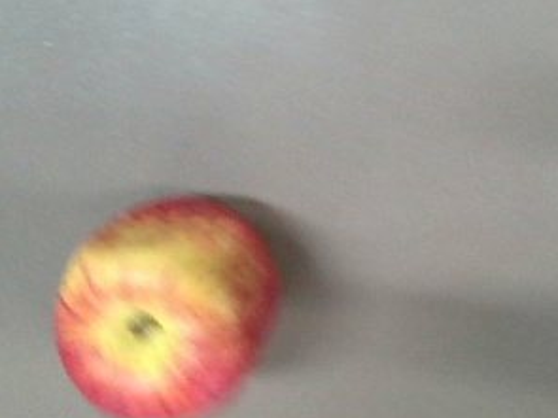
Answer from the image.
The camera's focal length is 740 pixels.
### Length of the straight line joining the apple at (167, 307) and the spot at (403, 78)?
They're about 0.113 meters apart.

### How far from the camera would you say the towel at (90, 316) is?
I can't tell, because I don't see any towel.

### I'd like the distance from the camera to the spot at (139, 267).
The spot at (139, 267) sits about 0.232 meters away.

